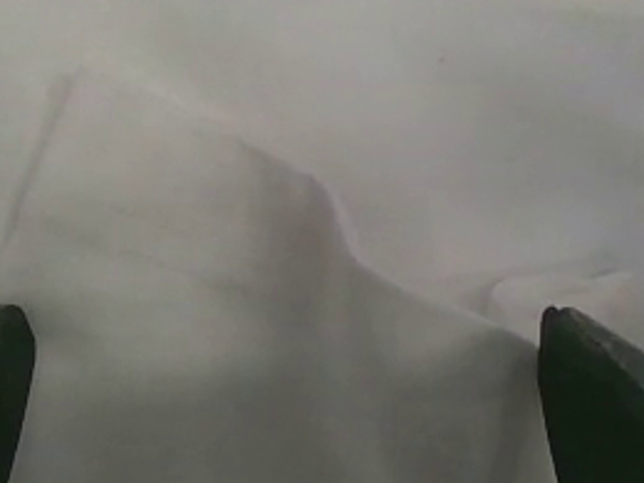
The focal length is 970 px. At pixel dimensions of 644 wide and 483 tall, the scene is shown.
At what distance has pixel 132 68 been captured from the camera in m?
0.161

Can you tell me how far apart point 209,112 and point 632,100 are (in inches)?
3.64

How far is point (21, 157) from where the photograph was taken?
0.506ft

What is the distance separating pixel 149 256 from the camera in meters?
0.163

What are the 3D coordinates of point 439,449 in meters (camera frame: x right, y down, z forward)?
(0.022, 0.038, 0.182)

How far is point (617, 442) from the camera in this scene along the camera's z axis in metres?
0.113

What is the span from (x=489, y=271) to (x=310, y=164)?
0.042 m

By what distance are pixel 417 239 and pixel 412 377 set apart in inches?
1.01

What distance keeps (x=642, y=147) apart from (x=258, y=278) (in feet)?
0.293

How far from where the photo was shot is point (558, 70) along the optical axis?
0.637ft

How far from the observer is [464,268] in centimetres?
18.6

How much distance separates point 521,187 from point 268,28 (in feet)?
0.196

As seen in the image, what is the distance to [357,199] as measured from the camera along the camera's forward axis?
178 mm

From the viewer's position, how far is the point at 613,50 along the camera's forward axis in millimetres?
199

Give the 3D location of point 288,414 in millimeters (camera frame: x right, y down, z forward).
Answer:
(-6, 30, 173)

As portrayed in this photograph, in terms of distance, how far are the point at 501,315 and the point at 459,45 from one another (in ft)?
0.174

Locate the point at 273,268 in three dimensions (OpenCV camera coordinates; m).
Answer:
(-0.008, 0.005, 0.171)

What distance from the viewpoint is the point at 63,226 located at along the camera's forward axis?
0.516ft
